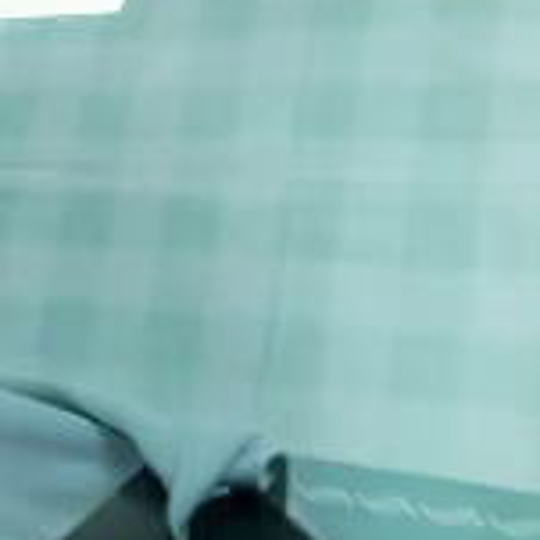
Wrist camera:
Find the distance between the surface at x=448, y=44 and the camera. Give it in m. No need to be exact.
0.53 m
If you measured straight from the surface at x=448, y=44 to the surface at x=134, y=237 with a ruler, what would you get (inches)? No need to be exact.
9 in
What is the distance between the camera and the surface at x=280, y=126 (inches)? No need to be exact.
22 in
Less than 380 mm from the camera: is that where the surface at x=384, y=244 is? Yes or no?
no
